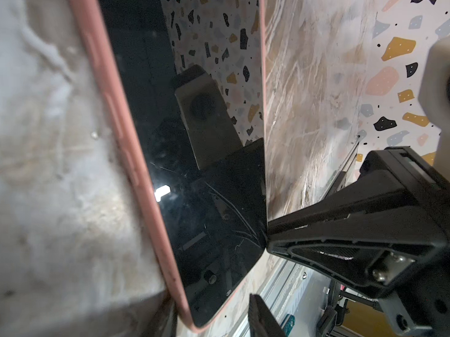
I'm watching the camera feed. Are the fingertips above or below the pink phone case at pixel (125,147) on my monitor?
below

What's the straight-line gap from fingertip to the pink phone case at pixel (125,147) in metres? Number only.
0.075

